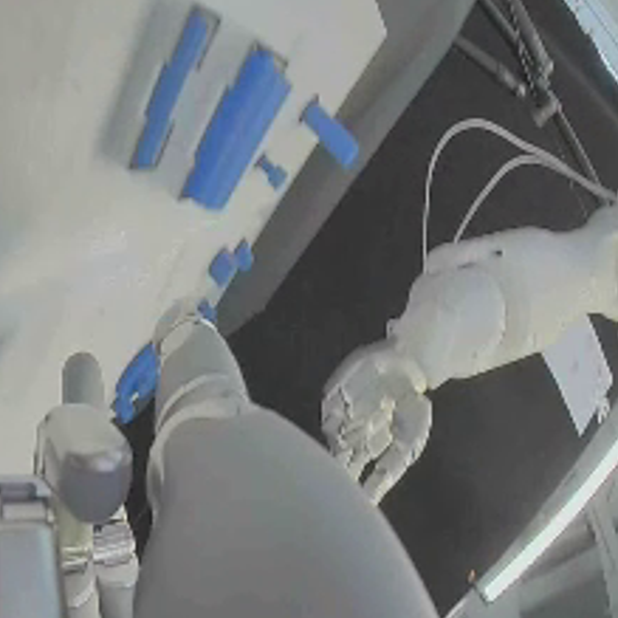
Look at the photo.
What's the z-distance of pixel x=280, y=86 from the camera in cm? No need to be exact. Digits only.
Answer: 16
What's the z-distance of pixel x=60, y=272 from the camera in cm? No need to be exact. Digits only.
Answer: 15
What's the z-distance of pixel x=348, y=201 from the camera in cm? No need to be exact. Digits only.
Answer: 83
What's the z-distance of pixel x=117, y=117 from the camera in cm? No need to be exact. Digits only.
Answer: 13
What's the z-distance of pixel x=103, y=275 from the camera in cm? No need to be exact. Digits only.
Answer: 18
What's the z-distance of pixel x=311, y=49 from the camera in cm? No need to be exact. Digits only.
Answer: 23
